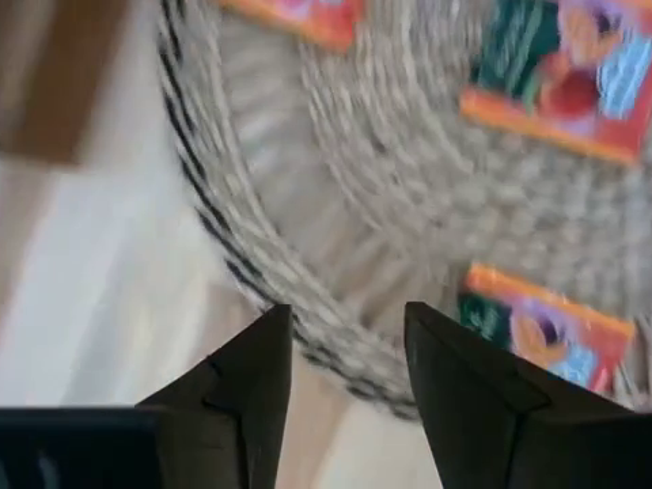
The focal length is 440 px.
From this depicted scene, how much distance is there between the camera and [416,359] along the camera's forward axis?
96 mm

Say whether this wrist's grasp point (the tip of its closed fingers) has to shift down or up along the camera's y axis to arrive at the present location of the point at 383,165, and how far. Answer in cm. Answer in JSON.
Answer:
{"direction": "up", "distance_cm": 5.5}

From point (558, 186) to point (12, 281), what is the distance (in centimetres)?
25.8

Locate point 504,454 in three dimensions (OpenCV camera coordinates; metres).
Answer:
(0.025, 0.030, 0.063)

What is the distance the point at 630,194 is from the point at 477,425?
168 millimetres

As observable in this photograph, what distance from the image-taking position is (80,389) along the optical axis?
0.212 m

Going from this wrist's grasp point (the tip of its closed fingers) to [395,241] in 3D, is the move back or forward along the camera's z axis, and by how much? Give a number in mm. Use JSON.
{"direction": "forward", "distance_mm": 88}

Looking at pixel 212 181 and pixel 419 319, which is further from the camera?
pixel 212 181

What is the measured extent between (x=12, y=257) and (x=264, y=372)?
19.8 cm

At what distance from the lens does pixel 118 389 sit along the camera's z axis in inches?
8.30

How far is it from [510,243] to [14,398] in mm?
251

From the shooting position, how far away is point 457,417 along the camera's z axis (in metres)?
0.077

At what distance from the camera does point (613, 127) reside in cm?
18.3

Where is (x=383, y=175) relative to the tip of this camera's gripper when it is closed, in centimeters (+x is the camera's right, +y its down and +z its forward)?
(1.9, -5.0, 8.6)

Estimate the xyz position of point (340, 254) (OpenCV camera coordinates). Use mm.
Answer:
(6, 5, 199)

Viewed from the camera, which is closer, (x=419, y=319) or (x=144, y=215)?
(x=419, y=319)

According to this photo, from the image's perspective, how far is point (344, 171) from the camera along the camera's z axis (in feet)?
0.643

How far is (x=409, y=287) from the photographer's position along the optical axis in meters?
0.198

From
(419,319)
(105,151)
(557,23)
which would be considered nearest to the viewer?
(419,319)

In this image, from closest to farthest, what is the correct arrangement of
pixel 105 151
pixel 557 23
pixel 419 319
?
pixel 419 319 < pixel 557 23 < pixel 105 151

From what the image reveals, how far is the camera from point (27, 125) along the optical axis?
6.90 inches

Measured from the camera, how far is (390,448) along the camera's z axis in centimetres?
20.5

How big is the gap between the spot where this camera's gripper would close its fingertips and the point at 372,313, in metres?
0.092

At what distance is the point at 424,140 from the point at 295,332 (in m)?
0.103

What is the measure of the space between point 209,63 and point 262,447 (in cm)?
17.2

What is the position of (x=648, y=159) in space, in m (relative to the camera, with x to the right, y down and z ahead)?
(0.136, -0.036, 0.189)

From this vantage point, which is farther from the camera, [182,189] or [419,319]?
[182,189]
